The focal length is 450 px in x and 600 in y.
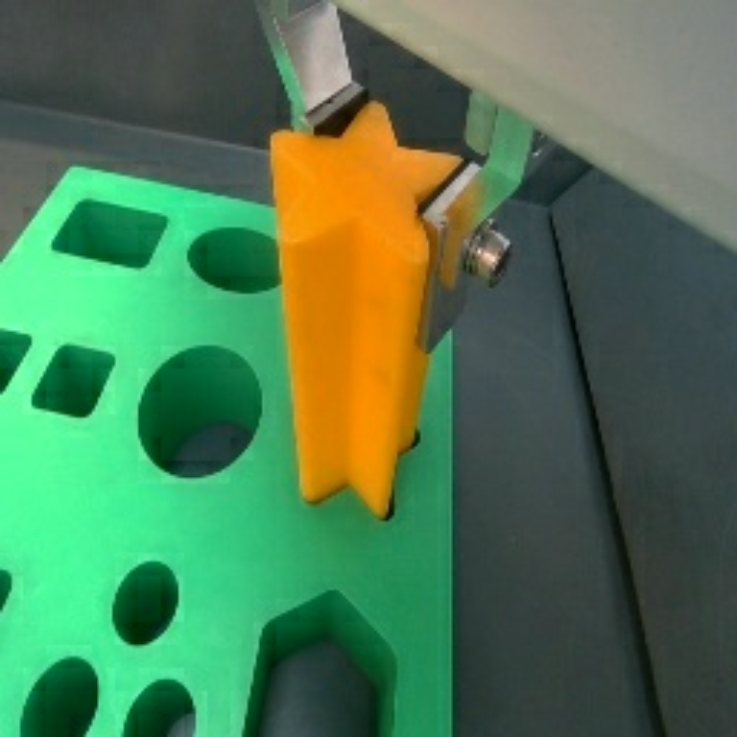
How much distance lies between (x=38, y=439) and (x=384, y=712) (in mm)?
154

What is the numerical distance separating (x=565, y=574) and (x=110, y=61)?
0.431 m

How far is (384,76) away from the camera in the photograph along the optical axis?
1.123ft

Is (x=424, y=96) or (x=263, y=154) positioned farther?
(x=263, y=154)

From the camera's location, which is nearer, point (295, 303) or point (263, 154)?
point (295, 303)

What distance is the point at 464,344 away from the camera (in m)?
0.302

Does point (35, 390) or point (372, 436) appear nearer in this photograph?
point (372, 436)

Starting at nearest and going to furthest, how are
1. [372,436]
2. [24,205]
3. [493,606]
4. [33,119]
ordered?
[372,436], [493,606], [24,205], [33,119]

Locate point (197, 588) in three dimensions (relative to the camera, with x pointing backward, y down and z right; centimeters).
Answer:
(-15.5, 5.7, -5.6)

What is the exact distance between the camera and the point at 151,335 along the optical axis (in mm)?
209

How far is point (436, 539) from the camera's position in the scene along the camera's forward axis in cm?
17.0

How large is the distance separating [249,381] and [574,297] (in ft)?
0.788

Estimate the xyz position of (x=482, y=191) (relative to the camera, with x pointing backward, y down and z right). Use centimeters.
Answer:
(-10.5, -3.1, 2.8)

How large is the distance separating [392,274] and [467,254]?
0.060 ft

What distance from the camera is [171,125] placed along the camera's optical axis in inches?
15.12

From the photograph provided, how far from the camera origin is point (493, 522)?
24.3 cm

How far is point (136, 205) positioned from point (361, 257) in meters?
0.194

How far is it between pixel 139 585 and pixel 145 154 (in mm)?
298

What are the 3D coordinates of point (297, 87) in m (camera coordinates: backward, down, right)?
(-0.121, -0.057, -0.017)

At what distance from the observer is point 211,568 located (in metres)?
0.159

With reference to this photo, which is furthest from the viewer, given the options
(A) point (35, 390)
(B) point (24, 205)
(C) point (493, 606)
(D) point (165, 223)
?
(B) point (24, 205)

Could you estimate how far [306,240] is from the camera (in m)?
0.108

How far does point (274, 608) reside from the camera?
15.3 cm
